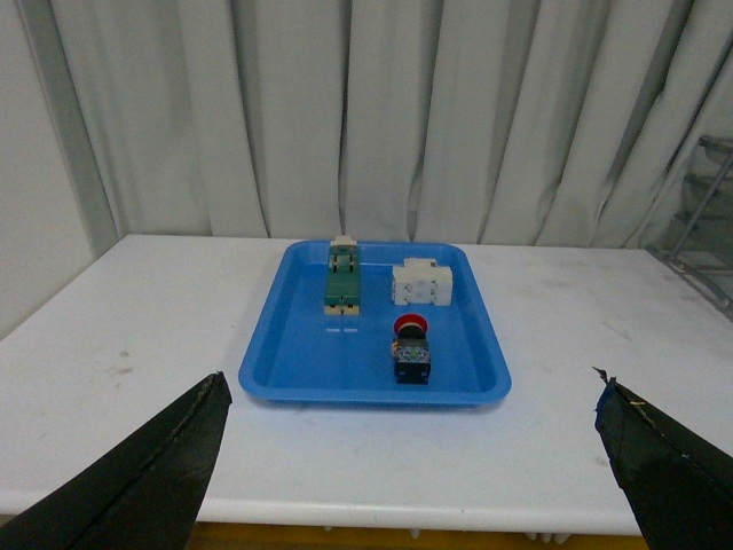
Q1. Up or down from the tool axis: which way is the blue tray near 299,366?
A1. Down.

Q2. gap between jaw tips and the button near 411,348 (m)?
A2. Roughly 0.377 meters.

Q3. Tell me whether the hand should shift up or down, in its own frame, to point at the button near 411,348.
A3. Down.

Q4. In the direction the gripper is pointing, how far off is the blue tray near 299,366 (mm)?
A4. Roughly 309 millimeters.

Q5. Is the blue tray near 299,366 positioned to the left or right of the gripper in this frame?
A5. Left.

